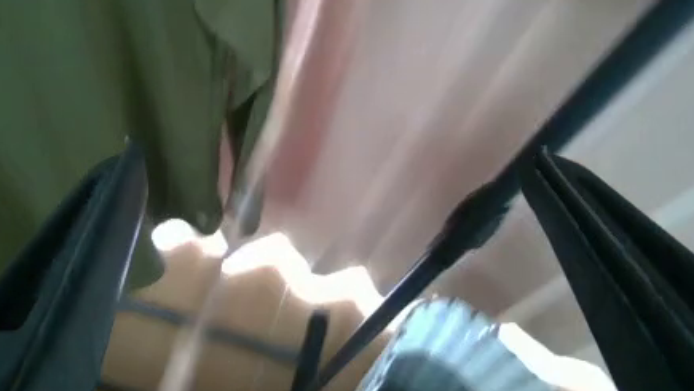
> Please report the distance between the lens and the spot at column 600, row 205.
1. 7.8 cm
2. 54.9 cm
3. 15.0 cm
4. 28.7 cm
3.
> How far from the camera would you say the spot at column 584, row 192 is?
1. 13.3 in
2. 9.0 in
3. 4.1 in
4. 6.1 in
4.
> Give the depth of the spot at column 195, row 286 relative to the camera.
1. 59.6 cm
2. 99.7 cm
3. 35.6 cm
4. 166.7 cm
2.
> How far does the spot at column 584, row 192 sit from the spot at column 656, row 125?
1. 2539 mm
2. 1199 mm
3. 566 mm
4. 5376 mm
3.
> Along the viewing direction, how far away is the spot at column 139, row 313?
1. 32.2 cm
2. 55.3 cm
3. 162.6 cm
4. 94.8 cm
4.
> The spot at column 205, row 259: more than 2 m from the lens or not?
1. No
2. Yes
1.
